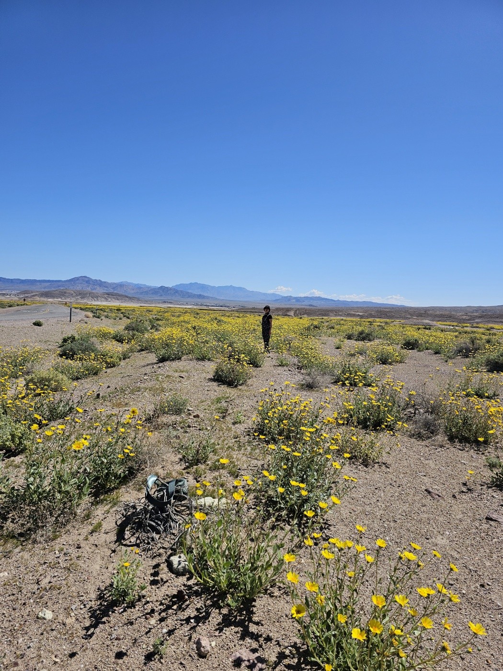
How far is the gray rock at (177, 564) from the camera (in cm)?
314.5
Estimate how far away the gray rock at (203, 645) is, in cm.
245.3
